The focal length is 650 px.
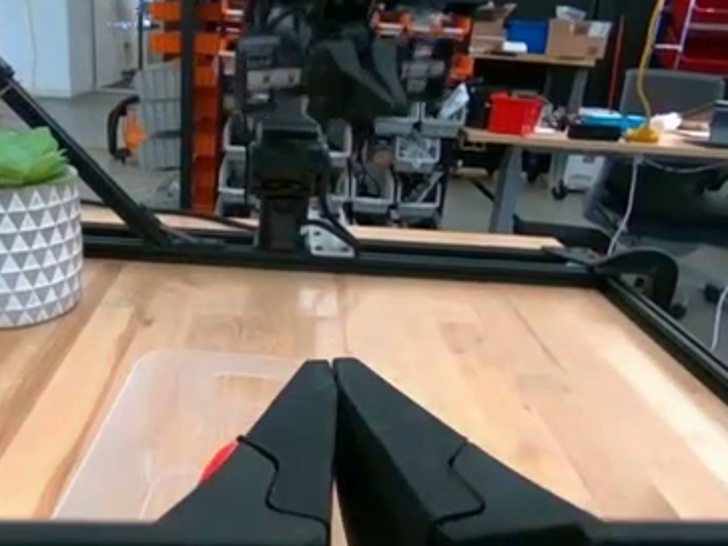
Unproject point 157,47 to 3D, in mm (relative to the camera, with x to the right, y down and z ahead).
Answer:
(-871, -953, 2635)

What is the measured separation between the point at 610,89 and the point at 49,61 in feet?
13.399

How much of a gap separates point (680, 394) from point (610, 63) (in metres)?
3.984

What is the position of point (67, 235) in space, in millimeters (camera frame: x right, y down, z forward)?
(-270, -34, 558)

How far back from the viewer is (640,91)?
2.920 m

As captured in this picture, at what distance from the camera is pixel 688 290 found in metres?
3.460

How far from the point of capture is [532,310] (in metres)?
0.723

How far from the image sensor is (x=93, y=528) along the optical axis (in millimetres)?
33

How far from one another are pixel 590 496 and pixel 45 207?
18.59 inches

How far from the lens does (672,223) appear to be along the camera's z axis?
121.30 inches

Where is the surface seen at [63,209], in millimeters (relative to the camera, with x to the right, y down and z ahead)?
(-269, -57, 547)

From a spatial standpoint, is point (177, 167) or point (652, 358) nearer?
point (652, 358)

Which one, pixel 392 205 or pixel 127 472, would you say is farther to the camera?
pixel 392 205

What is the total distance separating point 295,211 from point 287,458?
26.58 inches

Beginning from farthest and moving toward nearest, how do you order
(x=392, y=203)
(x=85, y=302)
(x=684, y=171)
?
(x=684, y=171)
(x=392, y=203)
(x=85, y=302)

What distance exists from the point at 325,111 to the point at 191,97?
2.266 m

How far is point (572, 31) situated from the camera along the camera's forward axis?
12.661ft

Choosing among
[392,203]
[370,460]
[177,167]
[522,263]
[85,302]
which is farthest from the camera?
[177,167]

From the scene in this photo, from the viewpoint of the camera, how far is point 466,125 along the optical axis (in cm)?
249.5

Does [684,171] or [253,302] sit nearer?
[253,302]

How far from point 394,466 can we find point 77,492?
1.203ft

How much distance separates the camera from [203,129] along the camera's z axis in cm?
264.4

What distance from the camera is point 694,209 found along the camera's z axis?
10.136 feet
